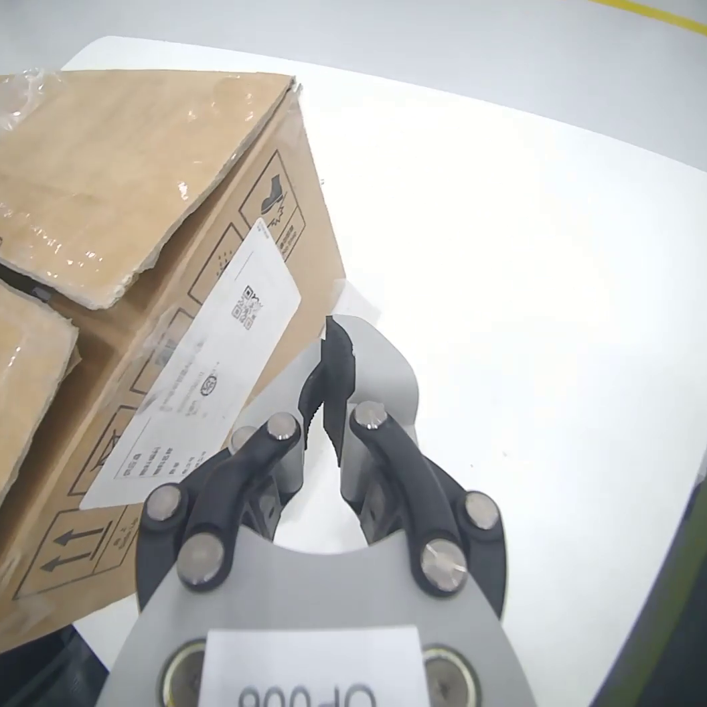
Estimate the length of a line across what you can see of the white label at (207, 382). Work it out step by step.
Physical size ≈ 12.9 cm
Opposite edges: (132, 503), (283, 260)
Apparent size = √((283 - 132)² + (503 - 260)²) = 286 px
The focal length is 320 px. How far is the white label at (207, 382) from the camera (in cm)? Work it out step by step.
Depth = focal length × physical size / apparent size = 320 × 12.9 / 286 = 14.4 cm
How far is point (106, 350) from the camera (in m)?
0.103
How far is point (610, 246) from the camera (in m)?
0.238
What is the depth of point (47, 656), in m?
0.531
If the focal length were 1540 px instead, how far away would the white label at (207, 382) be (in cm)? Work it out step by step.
Depth = focal length × physical size / apparent size = 1540 × 12.9 / 286 = 69.5 cm
